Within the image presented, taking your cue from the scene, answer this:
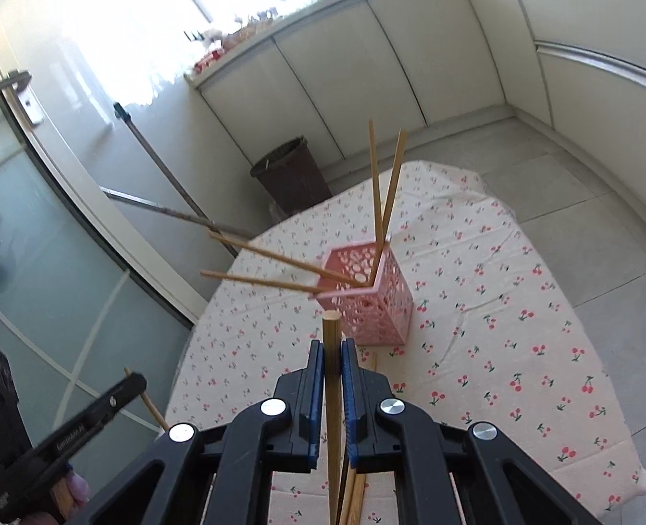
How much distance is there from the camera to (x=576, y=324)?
0.217 metres

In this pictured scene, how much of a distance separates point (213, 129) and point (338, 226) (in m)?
0.923

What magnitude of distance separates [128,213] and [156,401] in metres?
0.477

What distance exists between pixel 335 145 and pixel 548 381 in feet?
4.081

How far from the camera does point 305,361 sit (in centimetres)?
37.8

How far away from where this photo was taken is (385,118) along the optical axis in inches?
45.54

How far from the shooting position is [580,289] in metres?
0.455

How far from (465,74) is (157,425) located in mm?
1521

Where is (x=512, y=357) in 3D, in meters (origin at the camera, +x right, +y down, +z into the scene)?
(0.189, 0.093, 0.240)

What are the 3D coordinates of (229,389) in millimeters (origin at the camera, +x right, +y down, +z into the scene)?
(-145, 192, 409)

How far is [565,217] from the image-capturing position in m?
0.590

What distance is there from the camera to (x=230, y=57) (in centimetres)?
98.4

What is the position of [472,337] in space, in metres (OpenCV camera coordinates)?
(0.160, 0.079, 0.282)

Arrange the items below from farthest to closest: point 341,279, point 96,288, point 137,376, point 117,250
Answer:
point 117,250, point 96,288, point 341,279, point 137,376

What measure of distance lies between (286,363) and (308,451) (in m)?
0.344

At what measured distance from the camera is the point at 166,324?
574 mm

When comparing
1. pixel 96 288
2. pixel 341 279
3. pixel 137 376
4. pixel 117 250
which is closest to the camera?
pixel 137 376

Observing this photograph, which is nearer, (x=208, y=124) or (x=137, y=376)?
(x=137, y=376)

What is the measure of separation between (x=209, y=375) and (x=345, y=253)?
32.0 cm

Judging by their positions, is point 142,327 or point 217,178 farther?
point 217,178

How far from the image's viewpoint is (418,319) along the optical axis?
1.103 feet

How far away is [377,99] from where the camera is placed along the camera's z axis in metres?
1.101

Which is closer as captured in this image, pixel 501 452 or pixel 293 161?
pixel 501 452
